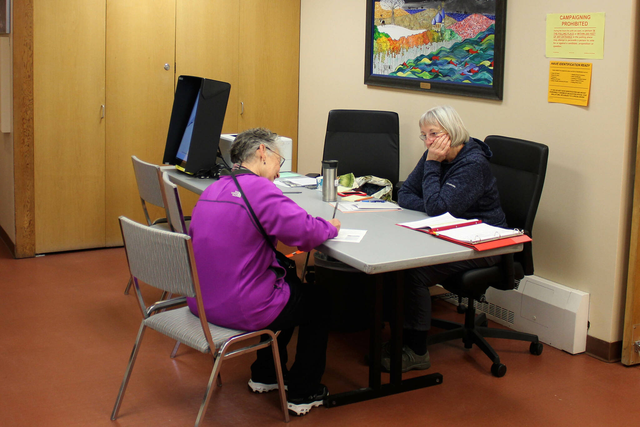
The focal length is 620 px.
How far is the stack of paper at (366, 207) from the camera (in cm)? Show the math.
Opposite edges: (337, 207), (401, 207)
Actual size: about 31.5 cm
Size in pixels = 401 - 337 = 64 px
Depth = focal length * actual size / size in pixels = 620 * 31.5 / 64 = 305.2 cm
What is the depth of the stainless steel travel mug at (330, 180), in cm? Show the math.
Opposite edges: (329, 159), (329, 201)
Actual size: about 21.4 cm
Size in pixels = 201 - 159 = 42 px
Depth = focal length * actual size / size in pixels = 620 * 21.4 / 42 = 315.9 cm
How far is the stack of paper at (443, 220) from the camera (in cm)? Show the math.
Opposite edges: (396, 224), (480, 220)
Actual size: about 35.8 cm
Size in pixels = sqrt((480 - 396)^2 + (224 - 220)^2) = 84 px
Depth = focal length * actual size / size in pixels = 620 * 35.8 / 84 = 264.2 cm
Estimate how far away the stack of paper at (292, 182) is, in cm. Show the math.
Opposite edges: (274, 183), (316, 179)
Actual size: about 25.7 cm
Size in pixels = sqrt((316 - 274)^2 + (183 - 179)^2) = 42 px
Depth = focal length * actual size / size in pixels = 620 * 25.7 / 42 = 379.4 cm
